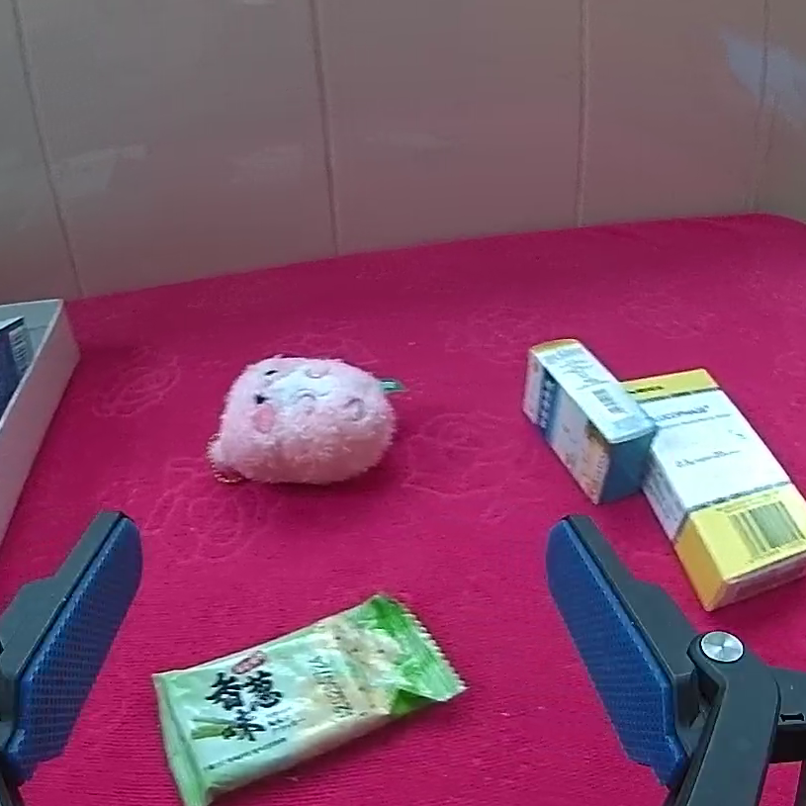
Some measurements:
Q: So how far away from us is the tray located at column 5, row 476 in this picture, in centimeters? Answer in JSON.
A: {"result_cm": 25}
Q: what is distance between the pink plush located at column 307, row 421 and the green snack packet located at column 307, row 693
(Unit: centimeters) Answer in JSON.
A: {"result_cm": 10}
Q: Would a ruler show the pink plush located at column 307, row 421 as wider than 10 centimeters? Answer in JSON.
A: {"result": false}
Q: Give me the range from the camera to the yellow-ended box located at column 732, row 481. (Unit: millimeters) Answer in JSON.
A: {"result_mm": 203}
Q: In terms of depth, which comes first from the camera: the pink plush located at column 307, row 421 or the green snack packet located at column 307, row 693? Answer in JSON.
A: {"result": "green snack packet"}
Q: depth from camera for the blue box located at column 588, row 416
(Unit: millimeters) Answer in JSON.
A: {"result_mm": 225}
